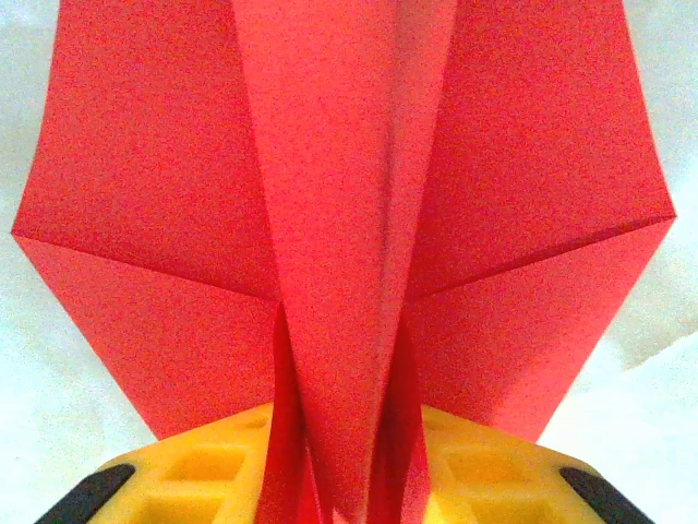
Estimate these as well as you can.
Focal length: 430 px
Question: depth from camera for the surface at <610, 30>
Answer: 77 millimeters

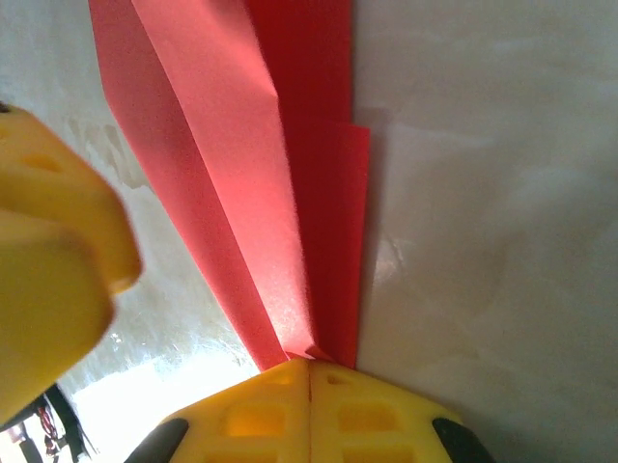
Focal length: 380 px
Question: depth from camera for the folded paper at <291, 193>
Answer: 73 millimeters

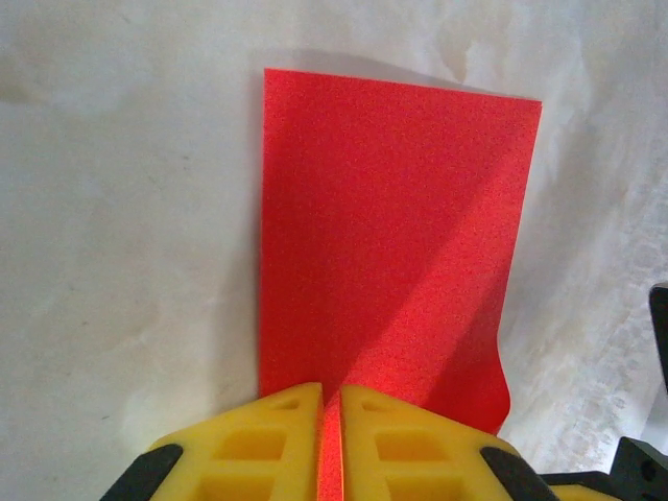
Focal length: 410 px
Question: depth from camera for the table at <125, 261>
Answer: 59 millimeters

